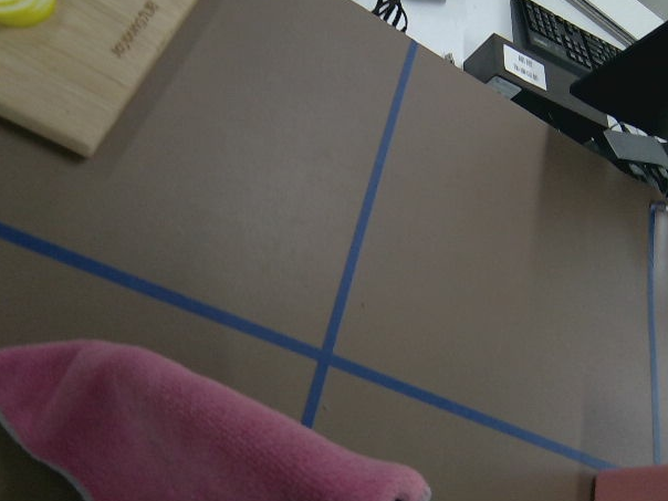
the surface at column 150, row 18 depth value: 43.1 centimetres.
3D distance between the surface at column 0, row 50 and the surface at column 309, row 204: 25.7 centimetres.
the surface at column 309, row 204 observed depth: 45.6 centimetres.
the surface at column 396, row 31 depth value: 59.0 centimetres.
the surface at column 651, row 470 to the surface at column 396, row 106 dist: 42.0 centimetres.
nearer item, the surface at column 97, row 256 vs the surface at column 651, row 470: The surface at column 97, row 256.
